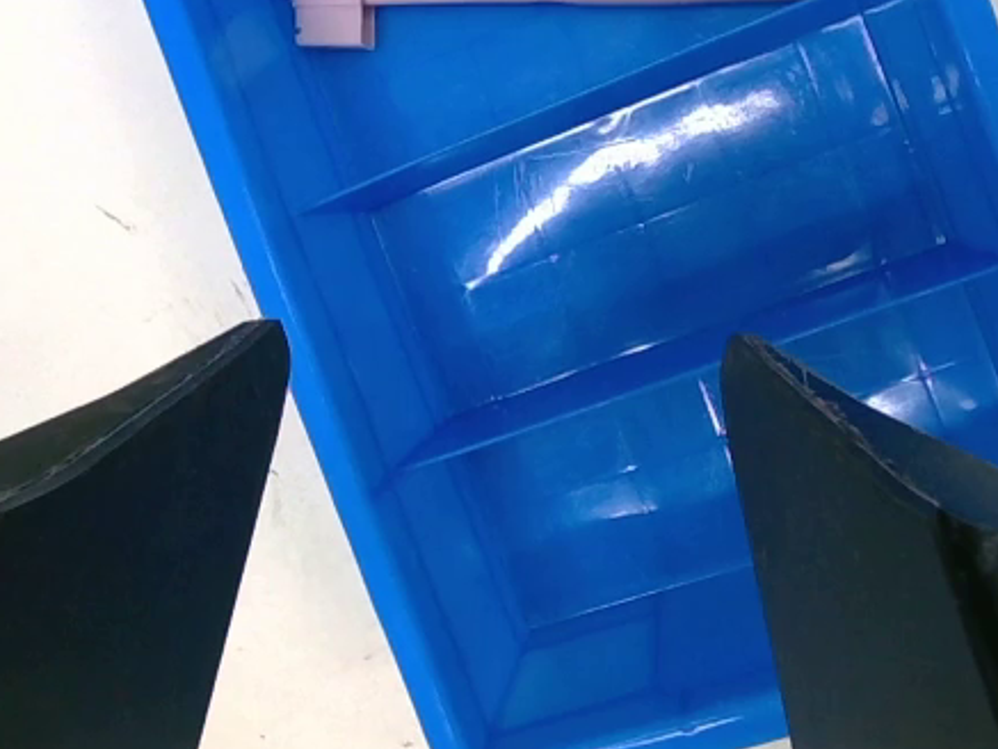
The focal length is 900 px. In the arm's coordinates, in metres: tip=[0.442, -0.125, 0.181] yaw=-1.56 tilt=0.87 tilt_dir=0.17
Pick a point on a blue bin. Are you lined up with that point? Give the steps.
Blue bin: at (512, 218)
Going straight down, the gripper lands at: (608, 281)
Error right in the picture ≈ -0.033 m
Error up in the picture ≈ 0.021 m
Picture right, in the arm's axes = (cos(yaw), sin(yaw)) = (cos(-1.56), sin(-1.56)) = (0.011, -1.000)
Picture up, in the arm's axes = (-sin(yaw), cos(yaw)) = (1.000, 0.011)
Move = error right × picture right + error up × picture up = -0.033 × (0.011, -1.000) + 0.021 × (1.000, 0.011) = (0.021, 0.033) m
Target = tip + move = (0.442, -0.125) + (0.021, 0.033) = (0.463, -0.092) m
Distance to move = √(0.021² + 0.033²) = 0.039 m
Lined up (within 0.02 m)? 0.039 ≥ 0.02, so no
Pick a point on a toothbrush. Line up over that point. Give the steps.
Toothbrush: at (334, 12)
Going straight down, the gripper lands at: (608, 281)
Error right in the picture ≈ -0.091 m
Error up in the picture ≈ 0.090 m
Picture right, in the arm's axes = (cos(yaw), sin(yaw)) = (cos(-1.56), sin(-1.56)) = (0.011, -1.000)
Picture up, in the arm's axes = (-sin(yaw), cos(yaw)) = (1.000, 0.011)
Move = error right × picture right + error up × picture up = -0.091 × (0.011, -1.000) + 0.090 × (1.000, 0.011) = (0.089, 0.092) m
Target = tip + move = (0.442, -0.125) + (0.089, 0.092) = (0.531, -0.033) m
Distance to move = √(0.089² + 0.092²) = 0.128 m
Lined up before the move (within 0.02 m)? 0.128 ≥ 0.02, so no
